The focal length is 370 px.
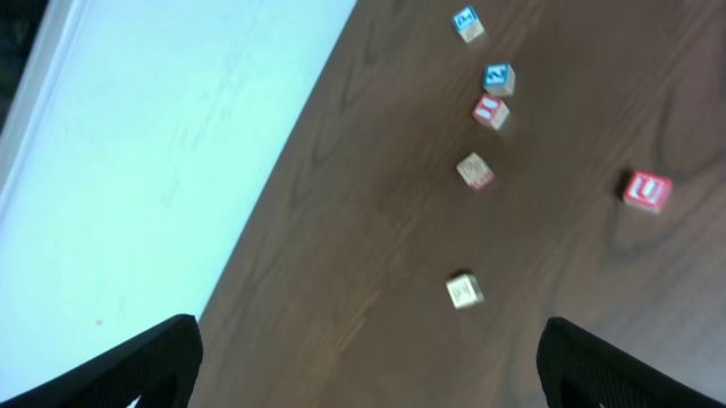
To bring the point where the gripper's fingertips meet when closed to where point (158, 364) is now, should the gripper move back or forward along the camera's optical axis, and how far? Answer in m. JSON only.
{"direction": "back", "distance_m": 0.018}

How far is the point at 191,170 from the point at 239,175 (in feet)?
0.296

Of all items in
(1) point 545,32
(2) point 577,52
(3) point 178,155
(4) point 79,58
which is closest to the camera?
(2) point 577,52

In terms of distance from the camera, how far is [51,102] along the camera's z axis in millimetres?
523

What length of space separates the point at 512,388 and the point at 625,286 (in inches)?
6.57

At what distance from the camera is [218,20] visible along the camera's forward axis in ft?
1.950

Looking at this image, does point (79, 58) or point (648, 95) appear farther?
point (79, 58)

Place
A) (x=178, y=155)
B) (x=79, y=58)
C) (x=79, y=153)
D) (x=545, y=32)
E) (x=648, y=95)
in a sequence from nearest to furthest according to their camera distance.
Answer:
1. (x=648, y=95)
2. (x=545, y=32)
3. (x=79, y=58)
4. (x=79, y=153)
5. (x=178, y=155)

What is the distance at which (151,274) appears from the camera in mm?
718

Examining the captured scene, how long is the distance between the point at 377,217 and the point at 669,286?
0.359 metres

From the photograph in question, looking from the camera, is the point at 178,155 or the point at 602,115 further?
the point at 178,155

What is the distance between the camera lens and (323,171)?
659 mm

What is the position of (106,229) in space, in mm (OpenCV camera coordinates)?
(-453, 44, 637)

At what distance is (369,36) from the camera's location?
25.86 inches

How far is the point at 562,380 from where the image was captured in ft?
0.275

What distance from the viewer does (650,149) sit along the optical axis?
0.384 m

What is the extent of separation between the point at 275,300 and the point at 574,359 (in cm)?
64.5

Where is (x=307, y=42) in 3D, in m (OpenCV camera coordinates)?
(-0.108, -0.303, 0.687)

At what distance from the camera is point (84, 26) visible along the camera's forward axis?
1.660 ft

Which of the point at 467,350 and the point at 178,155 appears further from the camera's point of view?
the point at 178,155

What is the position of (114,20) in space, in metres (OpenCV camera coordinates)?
(-0.360, -0.263, 0.522)

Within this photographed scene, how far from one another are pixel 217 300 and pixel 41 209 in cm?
34.4

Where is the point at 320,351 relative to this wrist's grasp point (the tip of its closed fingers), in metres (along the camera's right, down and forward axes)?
(-0.071, 0.203, 0.495)

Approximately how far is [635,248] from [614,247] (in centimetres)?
1.9

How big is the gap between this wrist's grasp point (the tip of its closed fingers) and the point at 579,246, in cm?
39.2

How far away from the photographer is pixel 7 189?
0.536 m

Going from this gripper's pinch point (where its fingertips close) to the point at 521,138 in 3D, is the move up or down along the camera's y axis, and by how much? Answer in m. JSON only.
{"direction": "up", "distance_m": 0.117}
